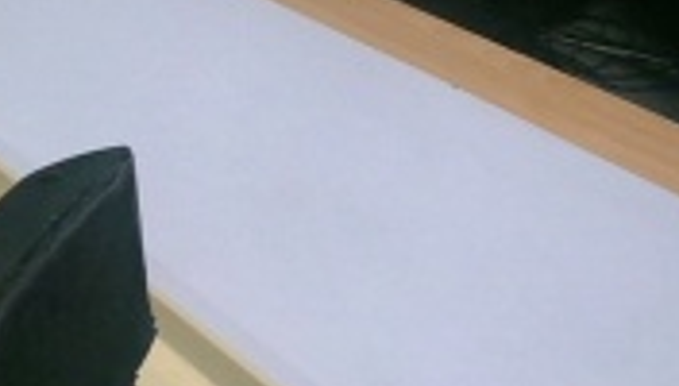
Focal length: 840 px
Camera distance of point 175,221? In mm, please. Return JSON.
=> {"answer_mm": 371}
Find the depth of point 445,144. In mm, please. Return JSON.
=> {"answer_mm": 428}
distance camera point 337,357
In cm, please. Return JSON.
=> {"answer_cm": 31.5}
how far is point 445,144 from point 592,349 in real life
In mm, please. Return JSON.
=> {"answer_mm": 142}
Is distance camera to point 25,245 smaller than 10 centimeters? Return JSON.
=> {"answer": true}
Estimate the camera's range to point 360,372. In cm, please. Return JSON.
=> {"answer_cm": 30.9}
